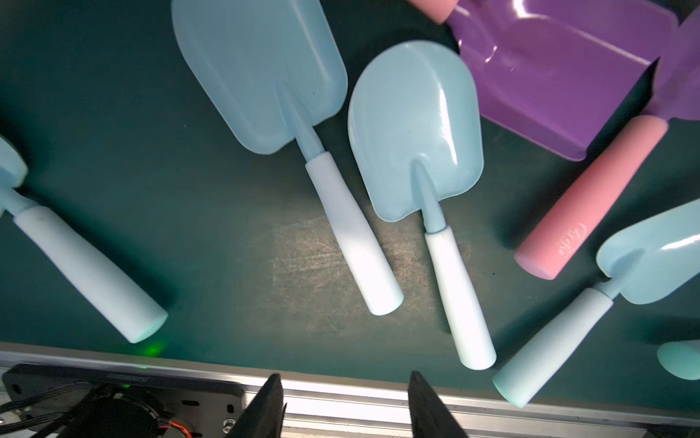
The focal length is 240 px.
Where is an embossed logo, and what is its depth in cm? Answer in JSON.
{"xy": [570, 241], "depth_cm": 15.1}
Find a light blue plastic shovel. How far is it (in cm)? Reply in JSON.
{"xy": [414, 128], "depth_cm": 14.1}
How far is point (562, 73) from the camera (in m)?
0.130
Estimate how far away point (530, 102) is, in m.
0.137
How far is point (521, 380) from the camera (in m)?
0.193
